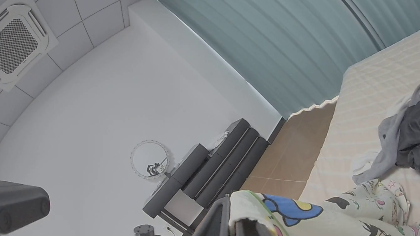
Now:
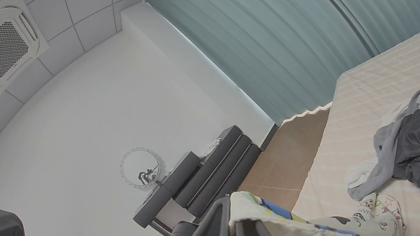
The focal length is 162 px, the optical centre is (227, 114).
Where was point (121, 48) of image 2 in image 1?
[129, 43]
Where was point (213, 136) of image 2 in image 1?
[221, 129]
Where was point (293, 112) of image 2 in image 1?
[300, 105]
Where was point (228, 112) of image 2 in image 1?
[236, 106]
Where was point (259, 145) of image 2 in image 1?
[266, 138]
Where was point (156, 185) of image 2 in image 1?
[164, 177]
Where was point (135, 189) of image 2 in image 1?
[145, 180]
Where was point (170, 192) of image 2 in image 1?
[179, 183]
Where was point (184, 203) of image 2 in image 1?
[192, 193]
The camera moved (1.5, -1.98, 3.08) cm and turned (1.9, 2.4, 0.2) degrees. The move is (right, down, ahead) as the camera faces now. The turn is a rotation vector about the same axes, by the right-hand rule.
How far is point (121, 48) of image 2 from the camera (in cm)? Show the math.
Same point in image 1: (129, 43)
Lens distortion: too large to triangulate
Depth by eye ≈ 213.8 cm
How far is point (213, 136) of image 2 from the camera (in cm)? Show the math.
Same point in image 1: (221, 129)
Lens distortion: small
With the camera's turn undone = (221, 129) rotated by (-1.9, -2.4, -0.2) degrees = (214, 135)
Parallax in x = 214 − 213 = 1 px, too small to triangulate
Depth by eye ≈ 233.2 cm
